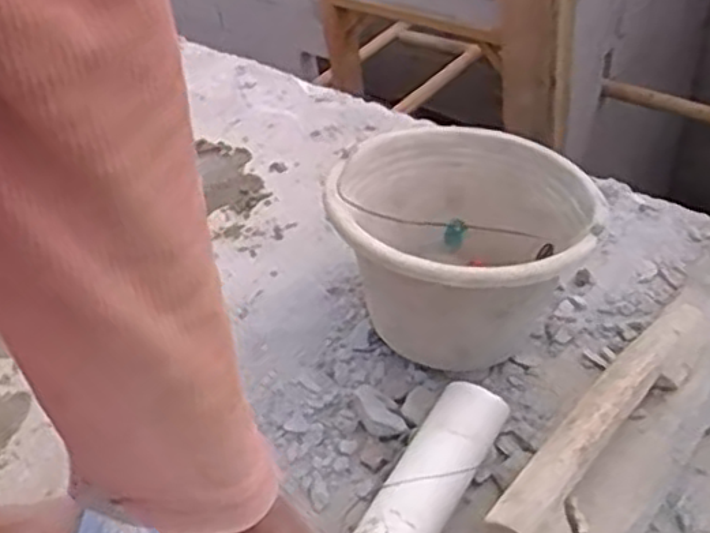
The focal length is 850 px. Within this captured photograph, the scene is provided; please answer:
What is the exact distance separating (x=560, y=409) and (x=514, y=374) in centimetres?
5.8

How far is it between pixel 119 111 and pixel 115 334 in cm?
8.3

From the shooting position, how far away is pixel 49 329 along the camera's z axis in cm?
30.5

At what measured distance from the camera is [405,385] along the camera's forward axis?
2.722 feet

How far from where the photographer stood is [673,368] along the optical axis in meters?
0.743

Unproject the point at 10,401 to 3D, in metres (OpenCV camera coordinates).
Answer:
(-0.346, 0.135, 0.860)

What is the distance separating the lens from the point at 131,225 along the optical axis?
11.44 inches

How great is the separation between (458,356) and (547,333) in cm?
13.4

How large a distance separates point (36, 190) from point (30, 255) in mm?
25

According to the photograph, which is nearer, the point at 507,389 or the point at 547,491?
the point at 547,491

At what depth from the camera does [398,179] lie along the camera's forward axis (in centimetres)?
89.4

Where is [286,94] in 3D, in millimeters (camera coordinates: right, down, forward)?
(-96, -243, 1199)

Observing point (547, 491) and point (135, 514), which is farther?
point (547, 491)

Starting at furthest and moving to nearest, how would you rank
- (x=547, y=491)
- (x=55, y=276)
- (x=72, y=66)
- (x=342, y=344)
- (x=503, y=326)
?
(x=342, y=344) > (x=503, y=326) > (x=547, y=491) > (x=55, y=276) > (x=72, y=66)

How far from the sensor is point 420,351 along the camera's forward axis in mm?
791

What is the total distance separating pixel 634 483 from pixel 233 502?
1.405 feet

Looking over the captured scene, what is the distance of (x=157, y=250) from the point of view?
30.3cm

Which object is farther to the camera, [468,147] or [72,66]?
[468,147]

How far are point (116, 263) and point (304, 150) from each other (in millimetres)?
834

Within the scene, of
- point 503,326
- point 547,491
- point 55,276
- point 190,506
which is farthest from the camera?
point 503,326

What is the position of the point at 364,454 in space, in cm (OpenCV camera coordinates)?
(0.9, 17.2, 77.9)

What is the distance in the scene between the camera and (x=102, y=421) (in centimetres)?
33.4

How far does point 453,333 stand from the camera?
0.751m
